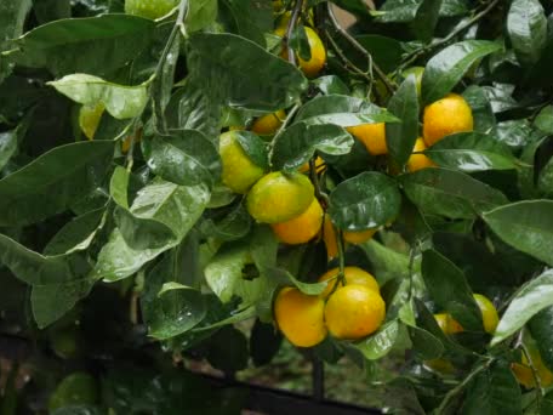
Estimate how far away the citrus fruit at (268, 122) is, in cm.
176.9
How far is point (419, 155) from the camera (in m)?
1.779
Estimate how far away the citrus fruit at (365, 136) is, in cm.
176.7
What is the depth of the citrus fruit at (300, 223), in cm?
170.0
